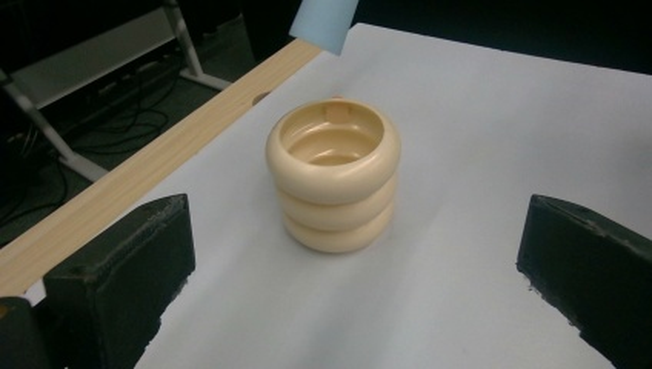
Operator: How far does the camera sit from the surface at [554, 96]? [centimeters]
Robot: Approximately 42.1cm.
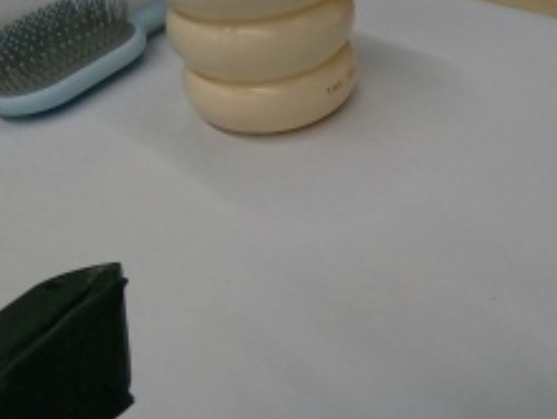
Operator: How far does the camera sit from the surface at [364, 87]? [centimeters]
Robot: Approximately 33.8cm.
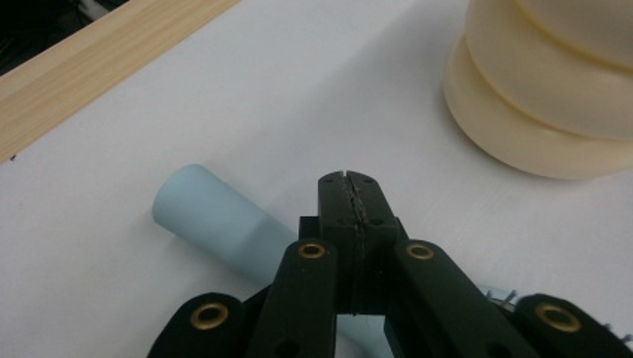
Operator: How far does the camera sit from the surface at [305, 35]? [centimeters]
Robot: Approximately 20.6cm.
